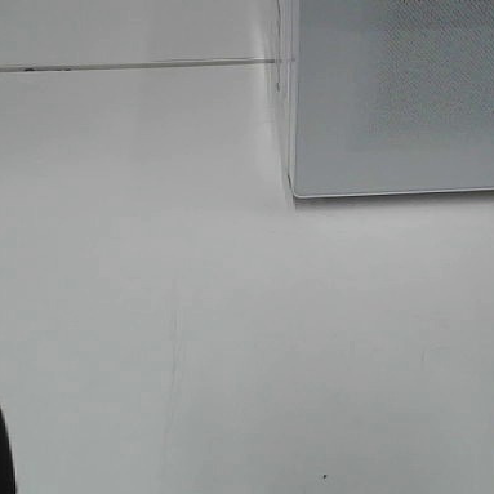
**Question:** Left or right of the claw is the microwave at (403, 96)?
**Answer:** Right.

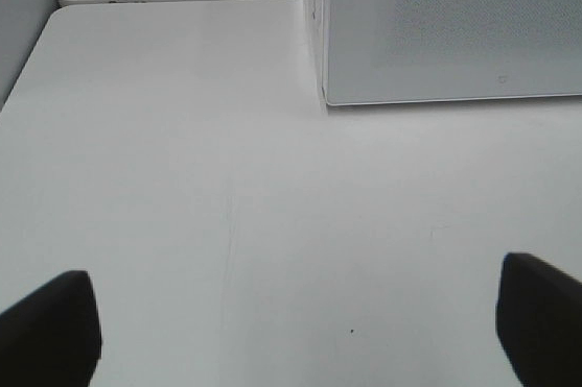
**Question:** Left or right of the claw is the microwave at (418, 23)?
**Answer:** Right.

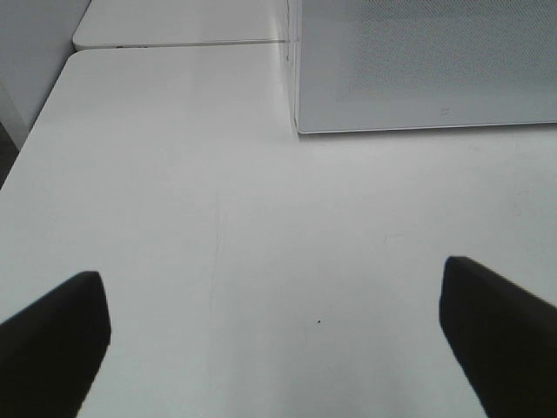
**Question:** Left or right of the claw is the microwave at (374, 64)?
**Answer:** Right.

